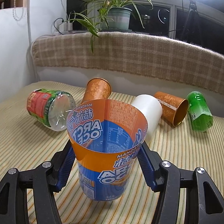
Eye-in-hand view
The green can @ (199, 114) and the surface at (101, 112) differ in depth, and the closer of them is the surface at (101, 112).
The camera sees the plant @ (114, 12) at a depth of 37 centimeters.
The distance of the green can @ (199, 114) from the plant @ (114, 12) is about 46 centimeters.
In this photo, of the plaid-covered ledge @ (139, 54) and the surface at (176, 169), the one closer to the camera is the surface at (176, 169).
